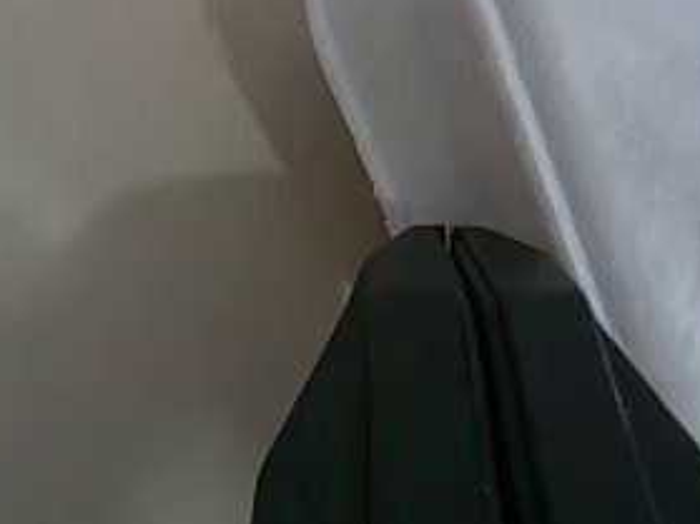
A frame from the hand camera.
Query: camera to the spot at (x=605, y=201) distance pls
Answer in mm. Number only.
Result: 92
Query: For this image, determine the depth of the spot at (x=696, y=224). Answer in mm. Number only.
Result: 102
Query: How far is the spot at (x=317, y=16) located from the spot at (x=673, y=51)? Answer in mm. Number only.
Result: 38
